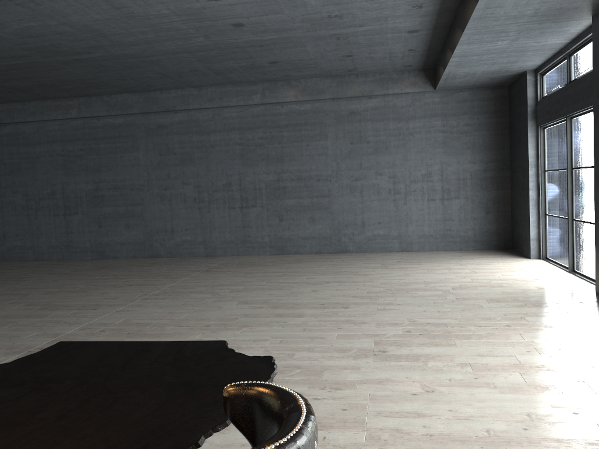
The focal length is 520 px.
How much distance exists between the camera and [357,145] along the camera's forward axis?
500 inches

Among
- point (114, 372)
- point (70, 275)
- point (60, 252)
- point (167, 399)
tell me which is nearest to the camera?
point (167, 399)

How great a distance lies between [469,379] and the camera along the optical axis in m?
4.33

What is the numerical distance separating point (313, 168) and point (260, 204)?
1650mm

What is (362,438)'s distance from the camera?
3405 mm

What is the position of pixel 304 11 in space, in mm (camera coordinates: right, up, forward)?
(75, 3149, 7853)

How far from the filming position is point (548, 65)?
9605 millimetres

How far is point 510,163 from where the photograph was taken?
12.1m

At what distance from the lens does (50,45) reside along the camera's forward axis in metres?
9.01

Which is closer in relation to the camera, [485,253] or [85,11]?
[85,11]

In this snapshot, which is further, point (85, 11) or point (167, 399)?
point (85, 11)

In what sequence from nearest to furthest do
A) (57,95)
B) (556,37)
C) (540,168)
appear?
(556,37) < (540,168) < (57,95)

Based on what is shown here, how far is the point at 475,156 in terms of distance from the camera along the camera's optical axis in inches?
483

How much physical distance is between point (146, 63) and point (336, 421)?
8.89 meters

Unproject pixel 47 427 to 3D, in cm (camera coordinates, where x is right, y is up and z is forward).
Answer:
(-82, -67, 168)

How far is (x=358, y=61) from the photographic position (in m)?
11.2

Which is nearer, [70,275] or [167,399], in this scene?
[167,399]

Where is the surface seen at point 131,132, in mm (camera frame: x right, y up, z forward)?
(-4438, 2293, 13687)

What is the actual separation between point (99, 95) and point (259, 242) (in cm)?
566

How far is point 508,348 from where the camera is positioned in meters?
5.10

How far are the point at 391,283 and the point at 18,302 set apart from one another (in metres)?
6.19

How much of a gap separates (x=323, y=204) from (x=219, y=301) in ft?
18.4

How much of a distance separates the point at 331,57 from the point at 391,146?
293 centimetres
